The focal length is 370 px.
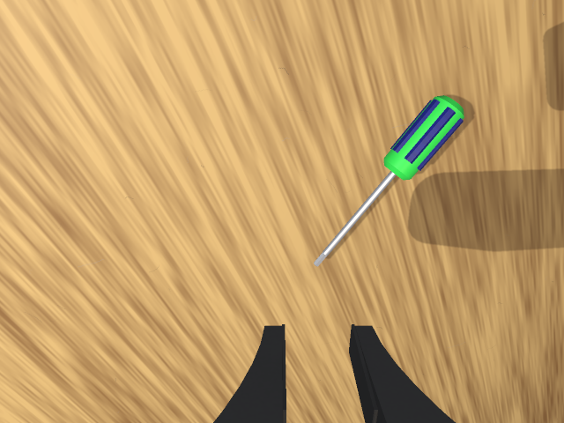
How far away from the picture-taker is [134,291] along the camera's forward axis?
0.785ft

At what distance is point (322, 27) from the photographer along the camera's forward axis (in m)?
0.188

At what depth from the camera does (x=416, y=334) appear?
0.990 ft

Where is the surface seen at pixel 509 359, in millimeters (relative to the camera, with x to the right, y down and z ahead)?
(209, 136, 338)

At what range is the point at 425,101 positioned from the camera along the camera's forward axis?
215mm

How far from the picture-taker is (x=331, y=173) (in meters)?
0.225

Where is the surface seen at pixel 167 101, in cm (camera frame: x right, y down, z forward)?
(-5.9, -5.7, 19.2)

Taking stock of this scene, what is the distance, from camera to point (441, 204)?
0.249 m

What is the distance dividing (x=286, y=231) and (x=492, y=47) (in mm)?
159

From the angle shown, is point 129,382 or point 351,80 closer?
point 351,80

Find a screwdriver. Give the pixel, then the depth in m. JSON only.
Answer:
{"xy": [411, 152], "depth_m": 0.206}

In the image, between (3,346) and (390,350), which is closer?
(3,346)

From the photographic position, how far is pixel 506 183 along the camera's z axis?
25.0cm

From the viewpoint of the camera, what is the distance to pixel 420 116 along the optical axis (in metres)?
0.206

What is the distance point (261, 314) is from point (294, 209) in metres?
0.086

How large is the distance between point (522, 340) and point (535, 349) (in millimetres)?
23

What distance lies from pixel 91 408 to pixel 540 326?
1.239 ft

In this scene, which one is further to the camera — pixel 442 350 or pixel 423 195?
pixel 442 350
